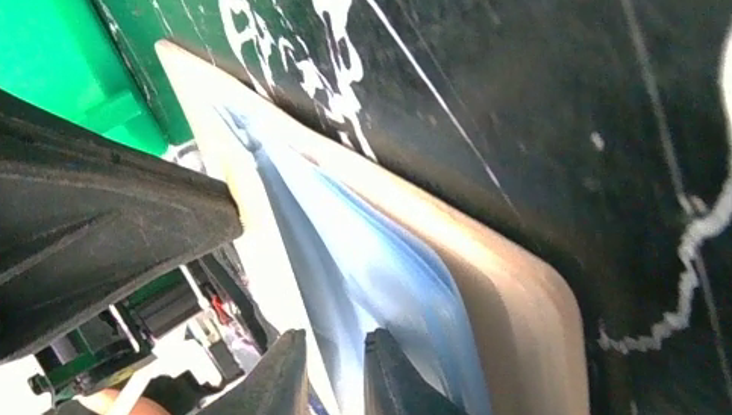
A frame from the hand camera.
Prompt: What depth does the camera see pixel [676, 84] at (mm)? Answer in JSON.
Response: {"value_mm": 51}

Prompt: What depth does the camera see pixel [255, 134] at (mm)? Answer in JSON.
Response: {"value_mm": 148}

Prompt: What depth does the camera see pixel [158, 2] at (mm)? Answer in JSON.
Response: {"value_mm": 175}

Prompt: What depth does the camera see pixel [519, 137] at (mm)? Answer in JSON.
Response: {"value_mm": 71}

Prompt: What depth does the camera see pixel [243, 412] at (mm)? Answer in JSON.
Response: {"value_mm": 91}

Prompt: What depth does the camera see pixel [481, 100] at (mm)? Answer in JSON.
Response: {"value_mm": 74}

